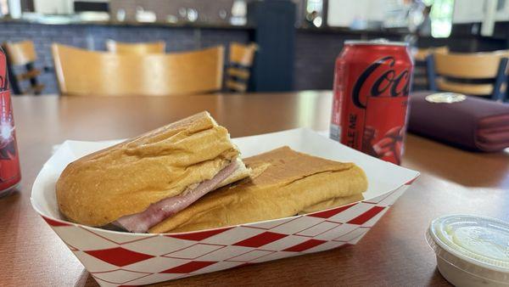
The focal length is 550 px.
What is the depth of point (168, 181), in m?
0.381
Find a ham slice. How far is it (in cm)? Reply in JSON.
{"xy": [172, 204], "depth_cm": 38.1}
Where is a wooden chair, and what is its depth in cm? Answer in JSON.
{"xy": [137, 72], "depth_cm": 121.6}
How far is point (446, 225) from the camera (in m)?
0.414
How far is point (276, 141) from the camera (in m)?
0.572
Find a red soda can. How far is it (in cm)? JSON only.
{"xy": [371, 98], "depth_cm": 54.5}
